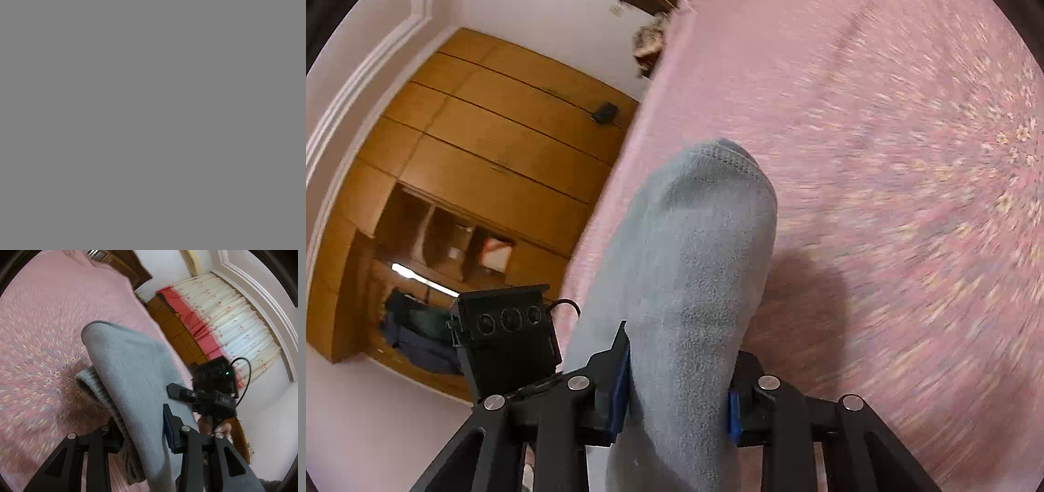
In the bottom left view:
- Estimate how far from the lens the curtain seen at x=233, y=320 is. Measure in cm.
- 152.1 centimeters
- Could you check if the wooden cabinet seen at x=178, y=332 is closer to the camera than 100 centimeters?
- No
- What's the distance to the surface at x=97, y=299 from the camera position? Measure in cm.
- 35.8 centimeters
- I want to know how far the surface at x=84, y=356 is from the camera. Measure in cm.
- 19.5 centimeters
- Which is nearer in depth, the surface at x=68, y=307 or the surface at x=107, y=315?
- The surface at x=68, y=307
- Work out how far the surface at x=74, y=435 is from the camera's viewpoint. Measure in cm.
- 6.2 centimeters
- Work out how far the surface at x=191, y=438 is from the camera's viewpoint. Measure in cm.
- 6.2 centimeters
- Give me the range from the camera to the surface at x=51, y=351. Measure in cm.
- 14.0 centimeters
